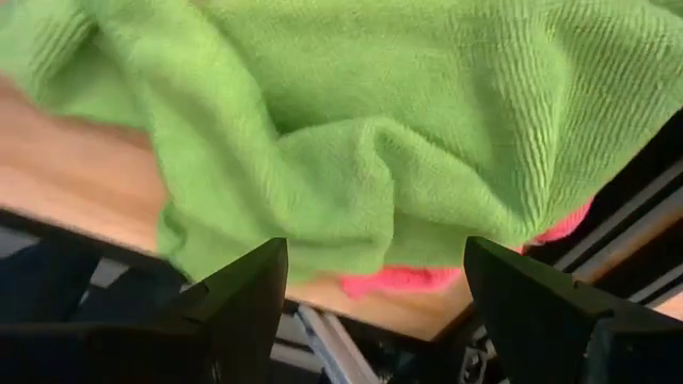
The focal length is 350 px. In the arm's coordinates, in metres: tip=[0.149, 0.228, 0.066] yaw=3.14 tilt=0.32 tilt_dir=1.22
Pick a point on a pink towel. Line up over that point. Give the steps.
Pink towel: at (397, 278)
Going straight down, the gripper lands at: (384, 188)
Gap right in the picture ≈ 0.012 m
Gap up in the picture ≈ -0.080 m
Picture right, in the arm's axes = (cos(yaw), sin(yaw)) = (cos(3.14), sin(3.14)) = (-1.000, 0.002)
Picture up, in the arm's axes = (-sin(yaw), cos(yaw)) = (-0.002, -1.000)
Move = gap right * picture right + gap up * picture up = 0.012 * (-1.000, 0.002) + (-0.080) * (-0.002, -1.000) = (-0.012, 0.080) m
Goal = tip + move = (0.149, 0.228) + (-0.012, 0.080) = (0.137, 0.308) m
Distance to move = sqrt((-0.012)^2 + 0.080^2) = 0.081 m
Lined up before moving (within 0.02 m)? 0.081 >= 0.02, so no
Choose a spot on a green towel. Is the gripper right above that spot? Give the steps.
Green towel: at (376, 128)
Going straight down, the gripper lands at: (384, 188)
Gap right in the picture ≈ -0.005 m
Gap up in the picture ≈ 0.021 m
Picture right, in the arm's axes = (cos(yaw), sin(yaw)) = (cos(3.14), sin(3.14)) = (-1.000, 0.002)
Picture up, in the arm's axes = (-sin(yaw), cos(yaw)) = (-0.002, -1.000)
Move = gap right * picture right + gap up * picture up = -0.005 * (-1.000, 0.002) + 0.021 * (-0.002, -1.000) = (0.005, -0.021) m
Goal = tip + move = (0.149, 0.228) + (0.005, -0.021) = (0.154, 0.207) m
Distance to move = sqrt(0.005^2 + (-0.021)^2) = 0.022 m
Lined up (within 0.02 m)? 0.022 >= 0.02, so no
